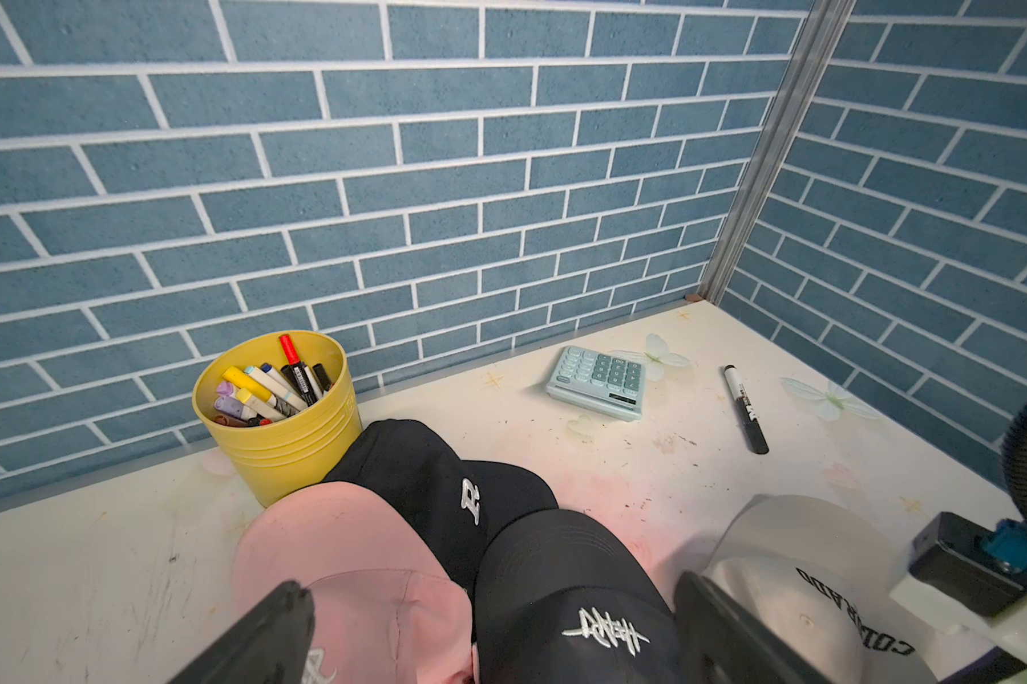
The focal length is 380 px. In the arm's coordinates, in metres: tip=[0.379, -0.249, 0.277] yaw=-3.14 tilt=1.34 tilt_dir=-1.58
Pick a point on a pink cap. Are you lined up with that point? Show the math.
Pink cap: at (331, 537)
Going straight down, the gripper lands: below the picture
Error right in the picture ≈ -0.109 m
Error up in the picture ≈ 0.099 m
Picture right, in the arm's axes = (cos(yaw), sin(yaw)) = (cos(-3.14), sin(-3.14)) = (-1.000, -0.002)
Picture up, in the arm's axes = (-sin(yaw), cos(yaw)) = (0.002, -1.000)
Move = error right · picture right + error up · picture up = -0.109 · (-1.000, -0.002) + 0.099 · (0.002, -1.000) = (0.109, -0.099) m
New position = tip + move = (0.379, -0.249) + (0.109, -0.099) = (0.488, -0.348) m
Length of the move = √(0.109² + (-0.099)²) = 0.147 m
Lined up (within 0.02 m)? 0.147 ≥ 0.02, so no
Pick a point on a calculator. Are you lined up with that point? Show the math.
Calculator: at (597, 381)
Going straight down, the gripper lands: below the picture
Error right in the picture ≈ 0.153 m
Error up in the picture ≈ 0.343 m
Picture right, in the arm's axes = (cos(yaw), sin(yaw)) = (cos(-3.14), sin(-3.14)) = (-1.000, -0.002)
Picture up, in the arm's axes = (-sin(yaw), cos(yaw)) = (0.002, -1.000)
Move = error right · picture right + error up · picture up = 0.153 · (-1.000, -0.002) + 0.343 · (0.002, -1.000) = (-0.152, -0.343) m
New position = tip + move = (0.379, -0.249) + (-0.152, -0.343) = (0.227, -0.592) m
Length of the move = √((-0.152)² + (-0.343)²) = 0.375 m
Lined up (within 0.02 m)? 0.375 ≥ 0.02, so no
